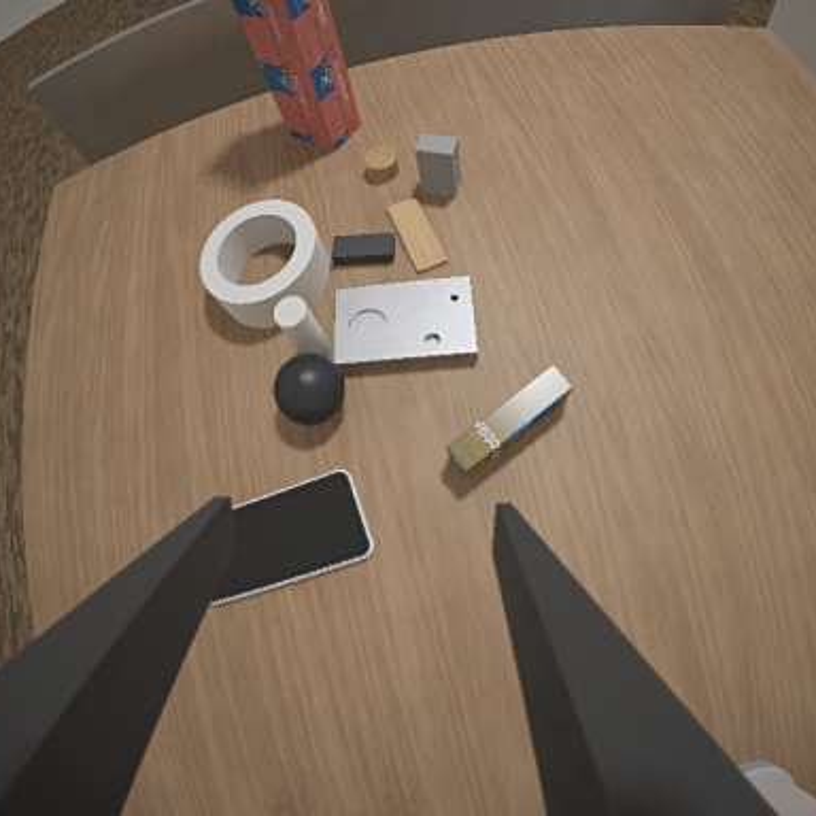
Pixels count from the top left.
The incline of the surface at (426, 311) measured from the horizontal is 0 deg.
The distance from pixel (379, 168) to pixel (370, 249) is 93 mm.
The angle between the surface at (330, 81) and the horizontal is 90 deg.
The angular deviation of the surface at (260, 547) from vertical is 90 deg.
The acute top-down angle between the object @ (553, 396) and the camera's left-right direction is 36 deg.
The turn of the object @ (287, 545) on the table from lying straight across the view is 19 deg.
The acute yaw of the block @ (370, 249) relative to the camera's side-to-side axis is 2 deg.
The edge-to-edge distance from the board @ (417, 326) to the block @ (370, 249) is 33 mm.
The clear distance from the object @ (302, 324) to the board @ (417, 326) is 7 mm.
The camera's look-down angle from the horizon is 71 deg.
